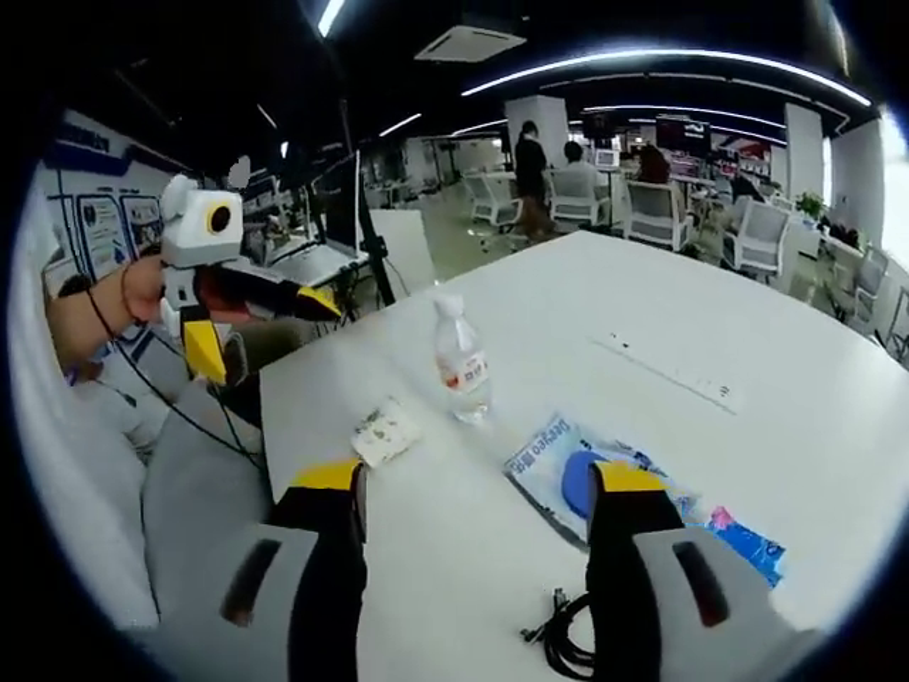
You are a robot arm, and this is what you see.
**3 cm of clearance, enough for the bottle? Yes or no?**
no

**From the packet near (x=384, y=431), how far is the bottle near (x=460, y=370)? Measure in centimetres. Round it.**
12

